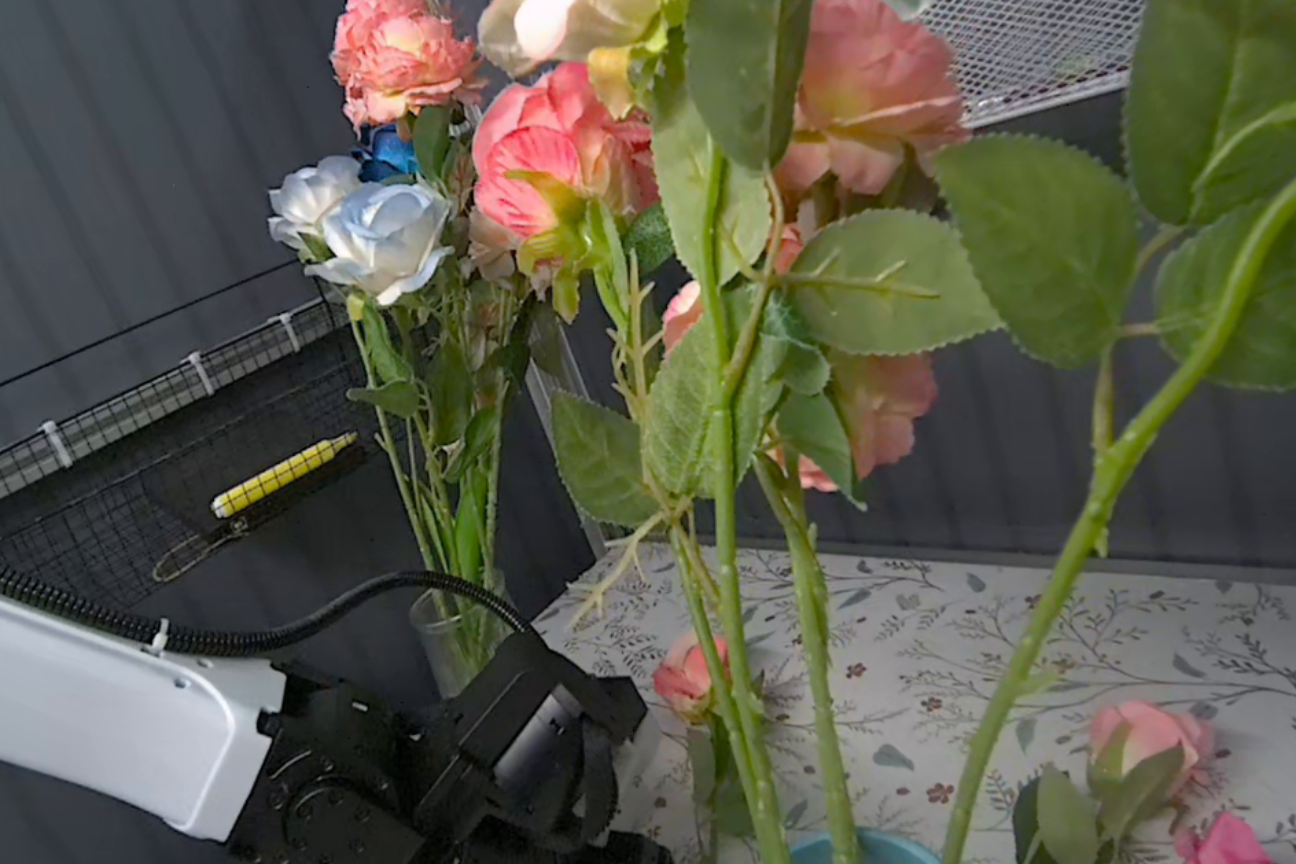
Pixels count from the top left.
**Question:** If I tell someone to run a cable straight from the camera to one object, which needs more cable, the green leaf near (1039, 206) or the bright pink rose near (400, 58)?
**Answer:** The bright pink rose

**Question:** When passing the green leaf over to the bright pink rose near (400, 58), does the object travel leftward in the photo?
**Answer:** Yes

**Question:** Which horizontal direction in the camera image points from the bright pink rose near (400, 58) toward the green leaf: left or right?
**Answer:** Right

**Question:** If the gripper ignored the item closer to the image's top edge, which of the green leaf or the bright pink rose near (400, 58) would it pick?
**Answer:** The green leaf

